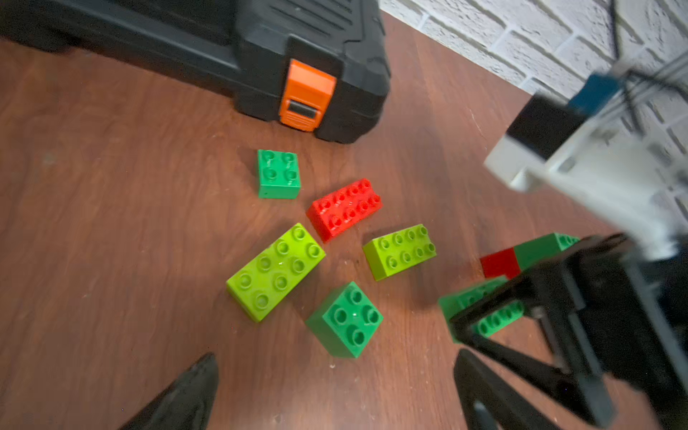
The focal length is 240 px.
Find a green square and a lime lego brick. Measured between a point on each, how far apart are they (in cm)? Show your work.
Green square: at (278, 165), depth ≈ 19.7 cm
Lime lego brick: at (259, 285), depth ≈ 15.7 cm
Gap across the image ≈ 8.2 cm
Depth gap = 19.7 - 15.7 = 4.0 cm
Straight-line distance = √(gap across the image² + depth gap²) = √(8.2² + 4.0²) = 9.1 cm
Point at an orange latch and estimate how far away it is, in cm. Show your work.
Location: (309, 88)
Opposite edges: (294, 127), (314, 68)
Span in pixels = √((314 - 294)² + (127 - 68)²) = 62 px
Real span ≈ 5.3 cm
Distance = focal length × real span / span in pixels = 240 × 5.3 / 62 = 20.5 cm
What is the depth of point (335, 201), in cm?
20.6
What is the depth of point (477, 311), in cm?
16.6
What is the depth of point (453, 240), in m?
0.274
